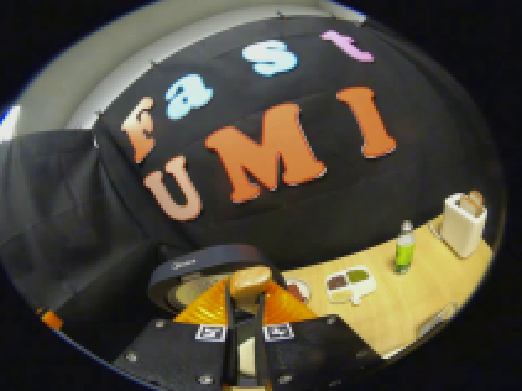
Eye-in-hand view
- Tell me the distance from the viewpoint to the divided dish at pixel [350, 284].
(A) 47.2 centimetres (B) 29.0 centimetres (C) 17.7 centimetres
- A
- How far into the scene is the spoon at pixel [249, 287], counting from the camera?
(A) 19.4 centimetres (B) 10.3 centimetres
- B
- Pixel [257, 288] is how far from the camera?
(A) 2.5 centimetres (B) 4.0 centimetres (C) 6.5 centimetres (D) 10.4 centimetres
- D
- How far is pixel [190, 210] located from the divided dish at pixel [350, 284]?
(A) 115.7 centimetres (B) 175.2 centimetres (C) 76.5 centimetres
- C
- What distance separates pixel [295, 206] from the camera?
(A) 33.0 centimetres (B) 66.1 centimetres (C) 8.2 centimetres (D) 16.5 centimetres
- B
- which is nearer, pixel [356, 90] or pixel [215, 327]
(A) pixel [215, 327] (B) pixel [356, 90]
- A
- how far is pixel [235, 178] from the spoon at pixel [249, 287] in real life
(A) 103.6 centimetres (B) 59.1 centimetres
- B
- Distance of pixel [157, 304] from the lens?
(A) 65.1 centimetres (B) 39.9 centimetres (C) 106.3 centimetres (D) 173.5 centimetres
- A
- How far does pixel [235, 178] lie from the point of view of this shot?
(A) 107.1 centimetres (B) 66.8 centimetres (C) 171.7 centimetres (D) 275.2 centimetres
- B
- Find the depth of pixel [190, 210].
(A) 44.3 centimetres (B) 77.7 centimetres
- B
